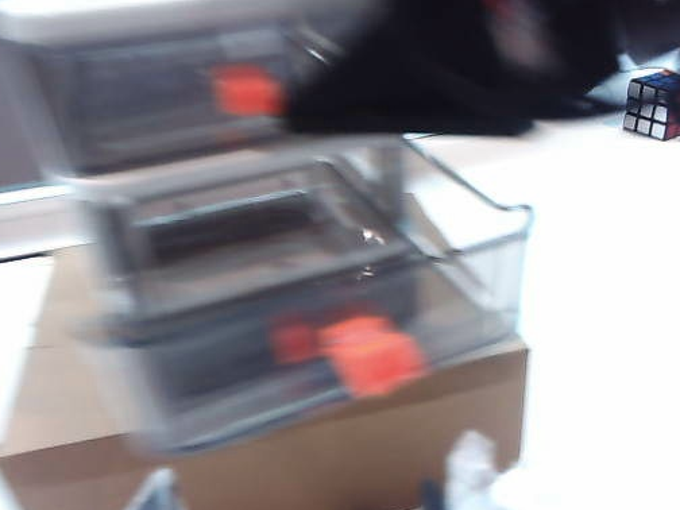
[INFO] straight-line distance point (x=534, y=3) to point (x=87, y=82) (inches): 5
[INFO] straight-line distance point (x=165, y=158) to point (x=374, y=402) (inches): 5
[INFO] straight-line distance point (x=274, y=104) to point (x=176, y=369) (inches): 4
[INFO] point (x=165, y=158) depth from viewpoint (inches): 8
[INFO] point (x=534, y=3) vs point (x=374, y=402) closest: point (x=534, y=3)
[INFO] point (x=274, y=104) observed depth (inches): 8
